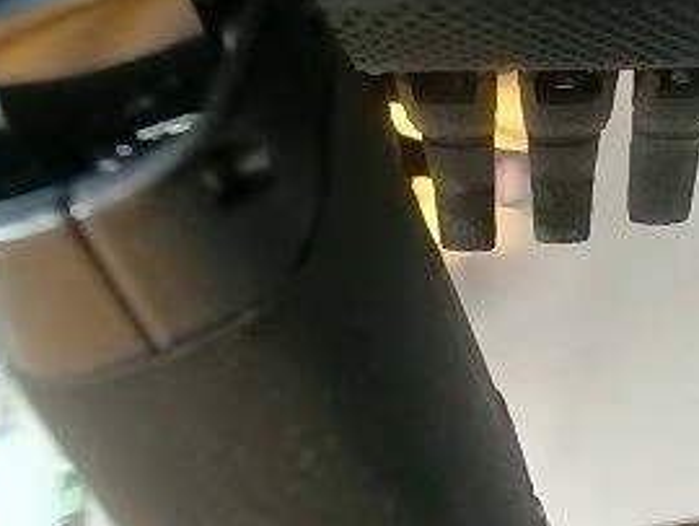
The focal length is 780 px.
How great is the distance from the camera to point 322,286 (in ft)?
0.195

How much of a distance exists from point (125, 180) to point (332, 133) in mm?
14

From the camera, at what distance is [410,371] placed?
66mm

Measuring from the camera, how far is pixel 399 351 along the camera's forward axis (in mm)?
66

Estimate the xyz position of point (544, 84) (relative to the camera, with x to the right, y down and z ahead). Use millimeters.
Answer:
(30, -27, 122)

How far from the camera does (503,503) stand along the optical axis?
0.247 feet

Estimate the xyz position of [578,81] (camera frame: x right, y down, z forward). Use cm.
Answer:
(3.4, -2.7, 11.7)

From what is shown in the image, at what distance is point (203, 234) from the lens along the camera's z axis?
5.5cm

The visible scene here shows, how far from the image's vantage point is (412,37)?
74 mm

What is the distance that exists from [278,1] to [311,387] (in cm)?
2.7

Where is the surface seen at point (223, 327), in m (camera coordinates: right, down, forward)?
(-0.009, 0.005, 0.058)

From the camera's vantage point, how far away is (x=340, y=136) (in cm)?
6.1

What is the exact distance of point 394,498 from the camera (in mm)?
66

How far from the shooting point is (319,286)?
0.194 ft
